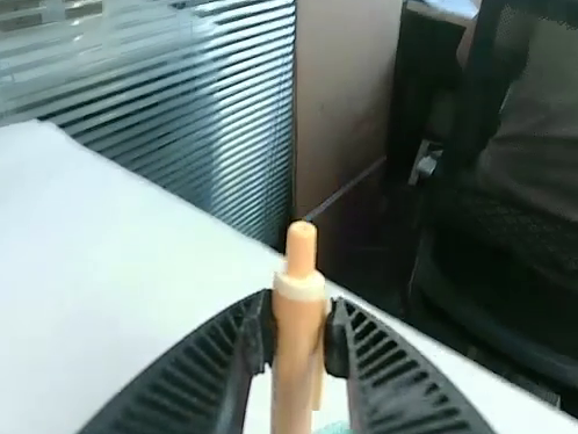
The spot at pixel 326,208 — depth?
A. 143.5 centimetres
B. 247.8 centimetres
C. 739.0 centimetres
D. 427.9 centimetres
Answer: A
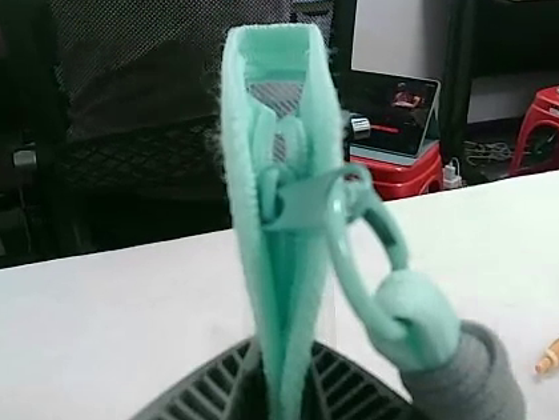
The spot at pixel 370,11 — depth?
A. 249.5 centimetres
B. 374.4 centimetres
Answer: A
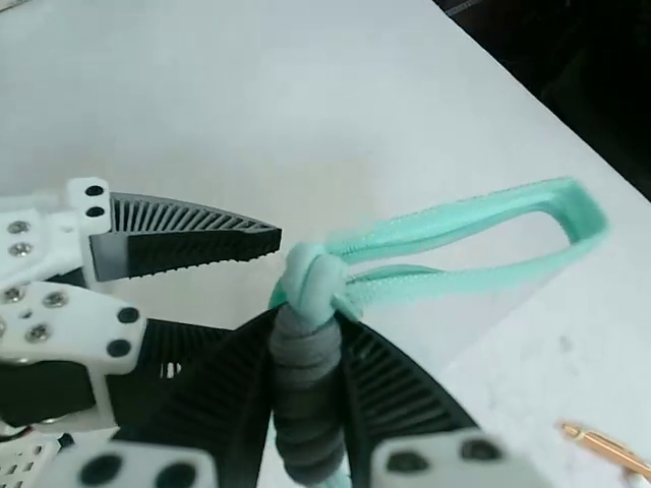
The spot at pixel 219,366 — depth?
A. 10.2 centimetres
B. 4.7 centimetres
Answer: A
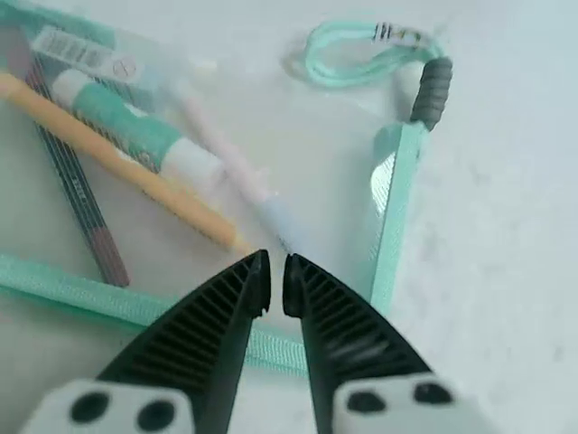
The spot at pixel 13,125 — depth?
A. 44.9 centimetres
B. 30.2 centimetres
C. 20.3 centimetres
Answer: C
